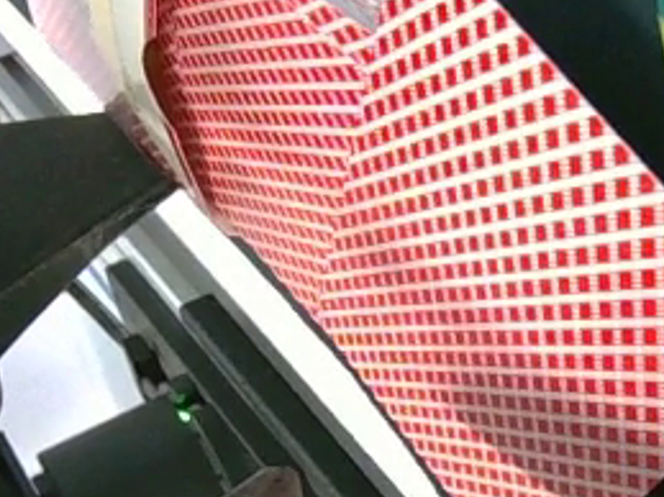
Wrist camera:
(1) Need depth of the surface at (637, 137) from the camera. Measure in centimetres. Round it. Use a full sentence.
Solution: Along the camera's viewing axis, the surface at (637, 137) is 12 cm out.
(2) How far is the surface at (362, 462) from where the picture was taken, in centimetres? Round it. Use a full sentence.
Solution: The z-distance from the camera to the surface at (362, 462) is 30 cm.
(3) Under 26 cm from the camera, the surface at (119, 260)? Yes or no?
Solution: no
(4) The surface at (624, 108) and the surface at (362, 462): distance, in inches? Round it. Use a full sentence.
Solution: The distance of the surface at (624, 108) from the surface at (362, 462) is about 8 in.
